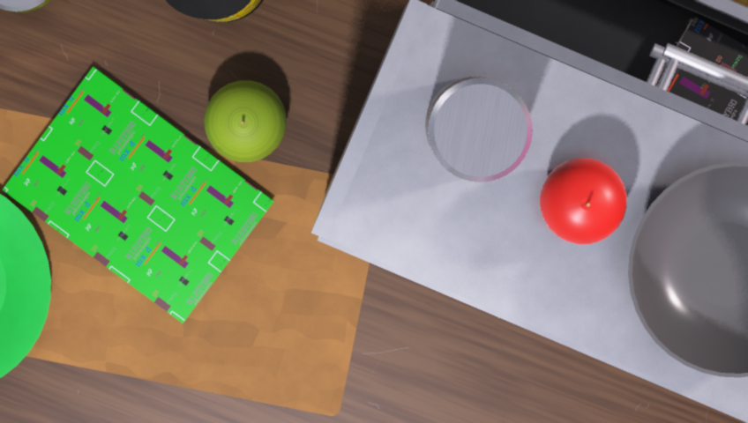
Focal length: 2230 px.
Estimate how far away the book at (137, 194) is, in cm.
210.1
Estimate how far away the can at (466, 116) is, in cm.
158.4
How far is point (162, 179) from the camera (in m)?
2.098
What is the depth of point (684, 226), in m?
1.685
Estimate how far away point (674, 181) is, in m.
1.688
